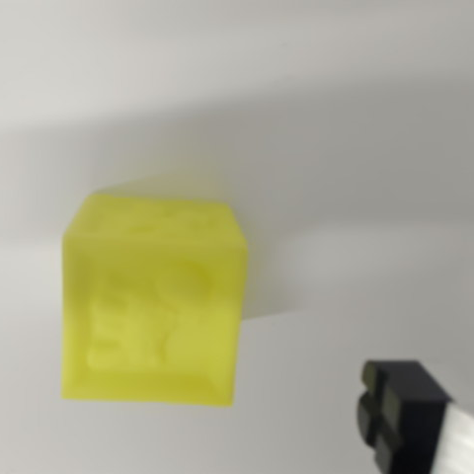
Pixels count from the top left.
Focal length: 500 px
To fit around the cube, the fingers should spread 5 centimeters.
